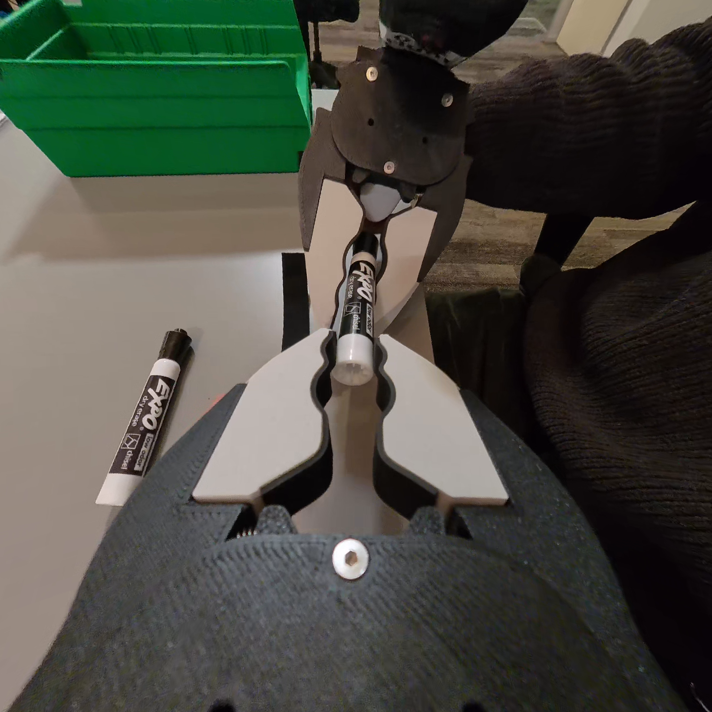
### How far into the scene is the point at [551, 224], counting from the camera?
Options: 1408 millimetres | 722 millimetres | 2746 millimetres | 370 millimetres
370 millimetres

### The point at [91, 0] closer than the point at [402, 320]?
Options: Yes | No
No

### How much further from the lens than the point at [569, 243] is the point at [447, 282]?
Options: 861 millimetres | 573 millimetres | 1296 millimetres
861 millimetres

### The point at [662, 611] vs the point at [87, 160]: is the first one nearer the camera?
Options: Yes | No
Yes

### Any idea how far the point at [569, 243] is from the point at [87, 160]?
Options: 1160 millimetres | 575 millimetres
575 millimetres

